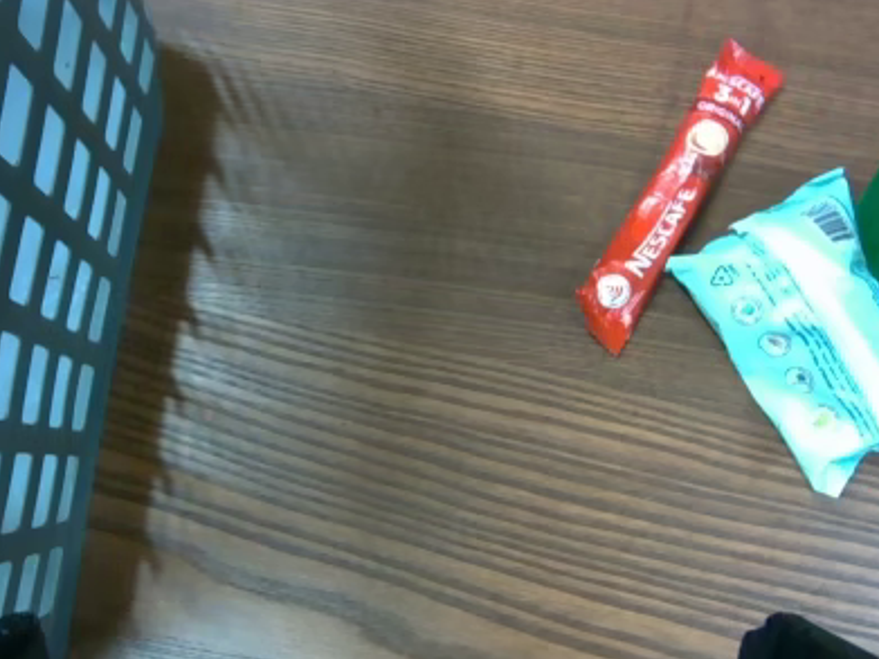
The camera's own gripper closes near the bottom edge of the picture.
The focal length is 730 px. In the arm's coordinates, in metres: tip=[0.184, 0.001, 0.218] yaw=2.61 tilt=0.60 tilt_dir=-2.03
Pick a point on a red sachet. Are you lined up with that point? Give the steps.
Red sachet: pixel (742, 86)
Where the gripper would land if lowered straight down: (430, 543)
Offset right in the picture ≈ 0.143 m
Offset up in the picture ≈ 0.208 m
Picture right, in the arm's axes = (cos(yaw), sin(yaw)) = (cos(2.61), sin(2.61)) = (-0.862, 0.507)
Picture up, in the arm's axes = (-sin(yaw), cos(yaw)) = (-0.507, -0.862)
Move = offset right * picture right + offset up * picture up = 0.143 * (-0.862, 0.507) + 0.208 * (-0.507, -0.862) = (-0.229, -0.107) m
Target = tip + move = (0.184, 0.001) + (-0.229, -0.107) = (-0.045, -0.106) m
Distance to move = sqrt((-0.229)^2 + (-0.107)^2) = 0.253 m
Lined up (within 0.02 m)? 0.253 >= 0.02, so no
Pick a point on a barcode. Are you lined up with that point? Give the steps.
Barcode: pixel (826, 214)
Where the gripper would land if lowered straight down: (430, 543)
Offset right in the picture ≈ 0.165 m
Offset up in the picture ≈ 0.138 m
Picture right, in the arm's axes = (cos(yaw), sin(yaw)) = (cos(2.61), sin(2.61)) = (-0.862, 0.507)
Picture up, in the arm's axes = (-sin(yaw), cos(yaw)) = (-0.507, -0.862)
Move = offset right * picture right + offset up * picture up = 0.165 * (-0.862, 0.507) + 0.138 * (-0.507, -0.862) = (-0.212, -0.035) m
Target = tip + move = (0.184, 0.001) + (-0.212, -0.035) = (-0.028, -0.034) m
Distance to move = sqrt((-0.212)^2 + (-0.035)^2) = 0.215 m
Lined up (within 0.02 m)? 0.215 >= 0.02, so no
